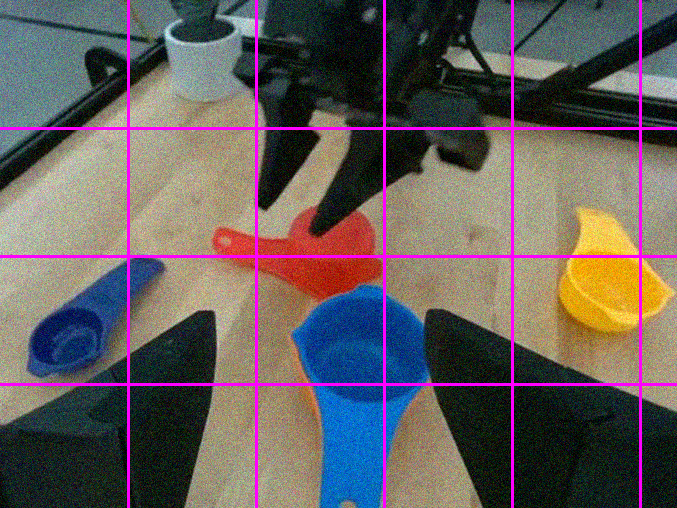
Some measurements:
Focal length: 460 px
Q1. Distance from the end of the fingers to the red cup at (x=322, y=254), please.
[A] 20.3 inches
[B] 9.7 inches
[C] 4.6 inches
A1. [B] 9.7 inches

